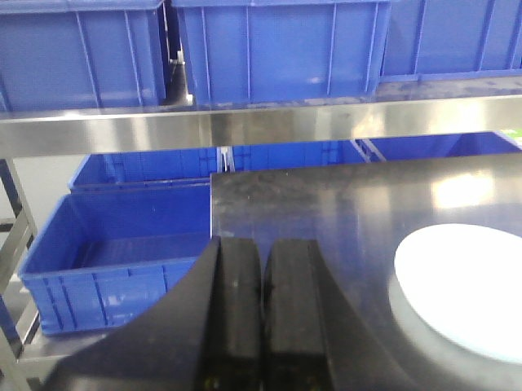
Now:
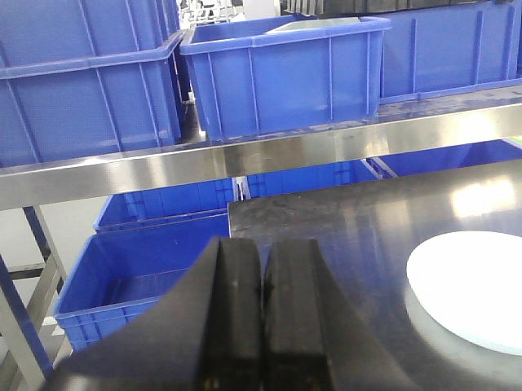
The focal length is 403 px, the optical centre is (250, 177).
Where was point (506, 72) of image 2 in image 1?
[511, 61]
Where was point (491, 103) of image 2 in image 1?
[492, 91]
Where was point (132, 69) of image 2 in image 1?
[117, 17]
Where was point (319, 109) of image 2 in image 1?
[316, 82]
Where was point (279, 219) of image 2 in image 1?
[263, 195]
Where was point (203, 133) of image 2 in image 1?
[190, 96]
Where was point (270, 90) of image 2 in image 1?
[266, 56]
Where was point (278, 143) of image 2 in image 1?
[269, 115]
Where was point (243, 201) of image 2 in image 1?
[227, 173]
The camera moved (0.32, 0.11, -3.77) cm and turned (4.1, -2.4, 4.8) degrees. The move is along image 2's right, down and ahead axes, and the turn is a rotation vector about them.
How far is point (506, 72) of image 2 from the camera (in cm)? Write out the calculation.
In image 1: (511, 61)
Lens distortion: small
Corrected for the turn = (511, 61) rotated by (-4.1, 2.4, -4.8) degrees = (520, 67)
Parallax in x = 520 - 506 = 14 px
Pixels from centre = 520 - 250 = 270 px
Depth = (focal length · move right - pixels from centre · move ahead) / parallax = (403 · 0.32 - 270 · (-3.77)) / 14 = (128.96 - (-1017.9)) / 14 = 1146.86 / 14 = 81.9 cm
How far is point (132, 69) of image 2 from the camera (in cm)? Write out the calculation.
In image 1: (117, 17)
Lens distortion: small
Corrected for the turn = (117, 17) rotated by (-4.1, 2.4, -4.8) degrees = (127, 62)
Parallax in y = 62 - 69 = -7 px, too small to triangulate
Estimated depth ≈ 63.0 cm
